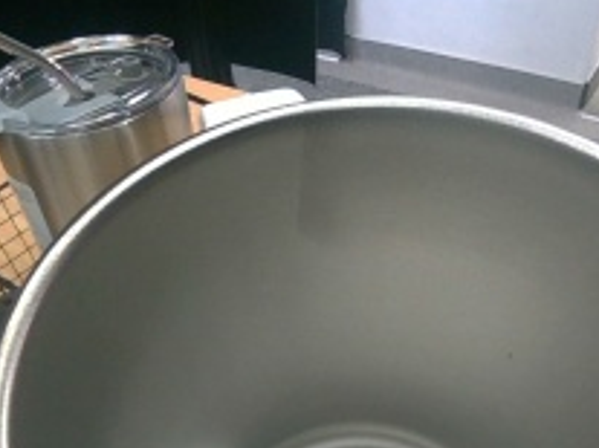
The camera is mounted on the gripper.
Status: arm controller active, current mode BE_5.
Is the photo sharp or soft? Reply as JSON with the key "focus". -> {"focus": "soft"}
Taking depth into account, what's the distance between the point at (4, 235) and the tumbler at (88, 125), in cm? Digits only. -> 26
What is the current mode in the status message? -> BE_5
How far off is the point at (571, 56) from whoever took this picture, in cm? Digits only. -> 176
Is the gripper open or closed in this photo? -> No gripper fingers can be clearly seen, so I can't tell whether it is open or closed.
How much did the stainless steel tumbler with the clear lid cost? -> The photo can't show what the tumbler cost, so I can't tell.
